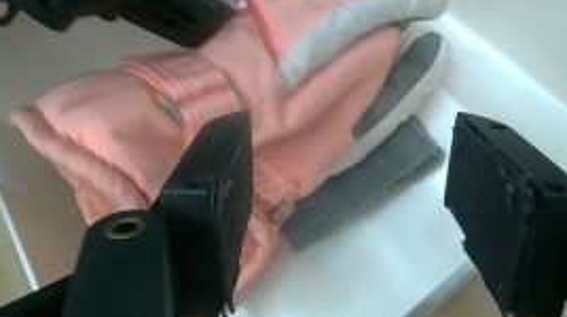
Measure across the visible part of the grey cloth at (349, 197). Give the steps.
Actual span ≈ 9.8 cm
Endpoints: (290, 242), (428, 137)
Apparent span = sqrt((428 - 290)^2 + (242 - 137)^2) = 173 px
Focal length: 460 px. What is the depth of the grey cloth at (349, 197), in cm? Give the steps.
Depth = focal length * actual span / apparent span = 460 * 9.8 / 173 = 26.1 cm
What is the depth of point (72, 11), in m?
0.13
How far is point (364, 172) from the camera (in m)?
0.26
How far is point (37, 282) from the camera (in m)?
0.18
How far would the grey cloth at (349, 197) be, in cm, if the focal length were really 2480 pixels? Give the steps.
Depth = focal length * actual span / apparent span = 2480 * 9.8 / 173 = 140.5 cm
